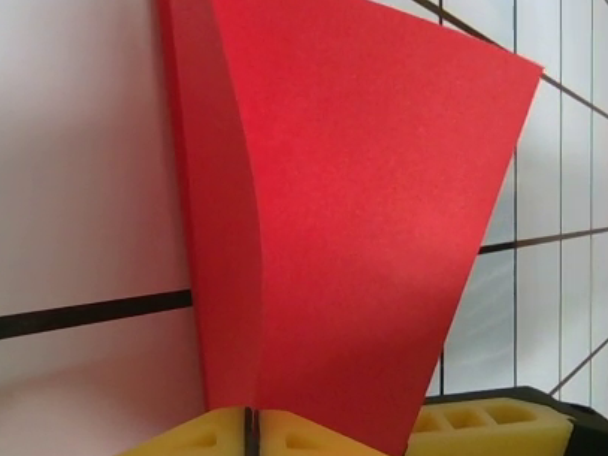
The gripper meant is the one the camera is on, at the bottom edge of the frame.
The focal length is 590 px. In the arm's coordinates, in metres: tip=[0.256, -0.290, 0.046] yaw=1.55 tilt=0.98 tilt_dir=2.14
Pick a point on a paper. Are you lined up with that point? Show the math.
Paper: at (366, 205)
Going straight down, the gripper lands at: (104, 398)
Offset right in the image ≈ 0.035 m
Offset up in the image ≈ 0.039 m
Image right, in the arm's axes = (cos(yaw), sin(yaw)) = (cos(1.55), sin(1.55)) = (0.021, 1.000)
Image up, in the arm's axes = (-sin(yaw), cos(yaw)) = (-1.000, 0.021)
Move = offset right × image right + offset up × image up = 0.035 × (0.021, 1.000) + 0.039 × (-1.000, 0.021) = (-0.038, 0.036) m
Target = tip + move = (0.256, -0.290) + (-0.038, 0.036) = (0.218, -0.254) m
Length of the move = √((-0.038)² + 0.036²) = 0.052 m
Lined up (within 0.02 m)? 0.052 ≥ 0.02, so no
